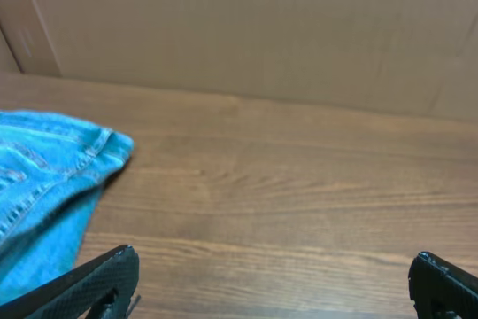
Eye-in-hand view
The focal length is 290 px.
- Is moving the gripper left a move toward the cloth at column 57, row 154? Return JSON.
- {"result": true}
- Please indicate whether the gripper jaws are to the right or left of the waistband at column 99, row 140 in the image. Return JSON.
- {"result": "right"}
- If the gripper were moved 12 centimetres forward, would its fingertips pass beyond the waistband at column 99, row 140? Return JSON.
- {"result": false}
